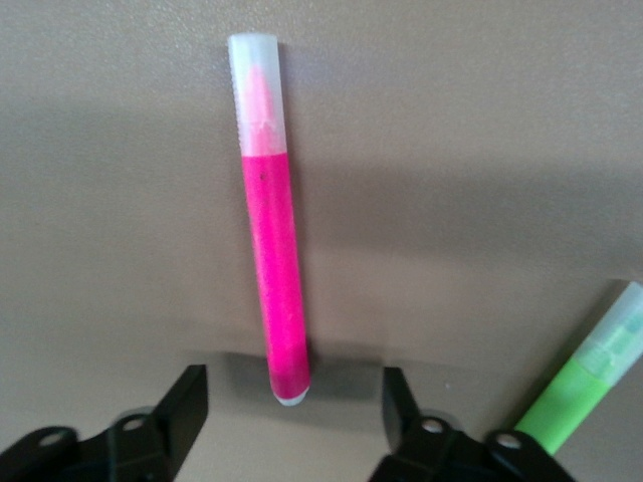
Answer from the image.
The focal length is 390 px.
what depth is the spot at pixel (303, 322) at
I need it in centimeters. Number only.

14.6

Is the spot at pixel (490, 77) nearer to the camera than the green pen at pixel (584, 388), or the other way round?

spot at pixel (490, 77)

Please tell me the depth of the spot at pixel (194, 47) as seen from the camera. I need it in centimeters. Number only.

12.2

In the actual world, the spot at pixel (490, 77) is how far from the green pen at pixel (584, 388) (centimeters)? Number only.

11.6

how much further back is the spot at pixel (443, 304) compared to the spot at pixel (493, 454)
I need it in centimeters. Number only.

4.5

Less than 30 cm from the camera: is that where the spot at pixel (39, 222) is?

yep

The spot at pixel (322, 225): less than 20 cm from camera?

yep

